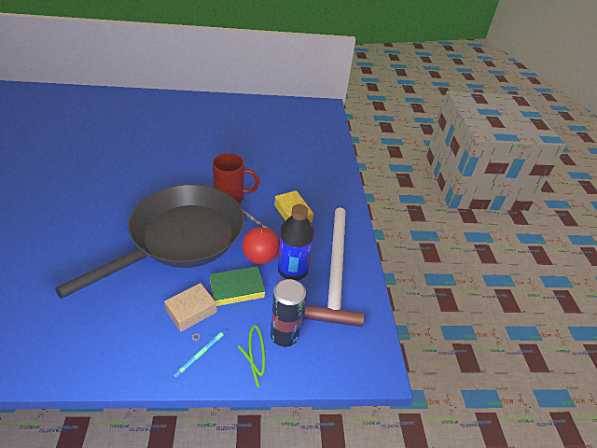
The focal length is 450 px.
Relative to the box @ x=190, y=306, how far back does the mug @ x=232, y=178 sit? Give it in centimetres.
19.9 cm
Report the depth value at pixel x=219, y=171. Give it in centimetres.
101.1 cm
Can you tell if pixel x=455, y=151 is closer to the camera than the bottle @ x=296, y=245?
no
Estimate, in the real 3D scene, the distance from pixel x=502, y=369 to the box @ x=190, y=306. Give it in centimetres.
139.5 cm
